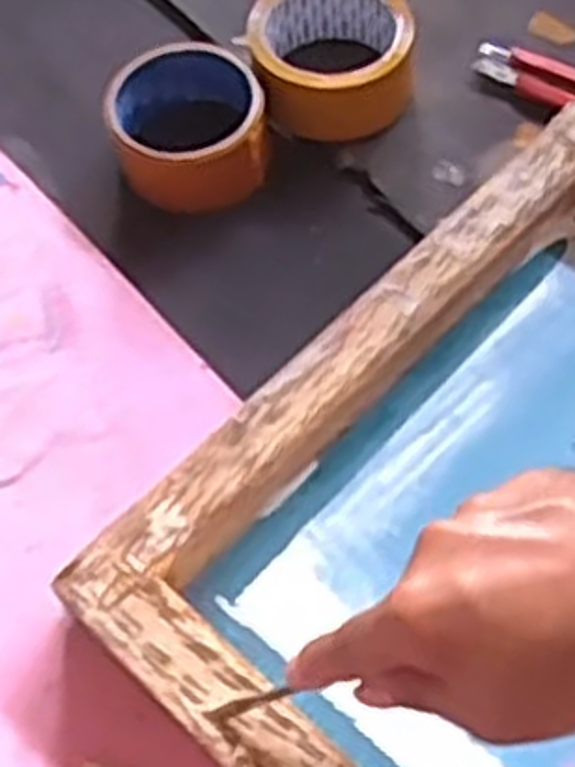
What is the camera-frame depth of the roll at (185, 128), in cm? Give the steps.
Edge pixels: (185, 41), (185, 213)
True span across the view ≈ 9.9 cm
Apparent span = 213 - 41 = 172 px
Focal length ≈ 1190 px
Depth = focal length * true span / apparent span = 1190 * 9.9 / 172 = 68.5 cm
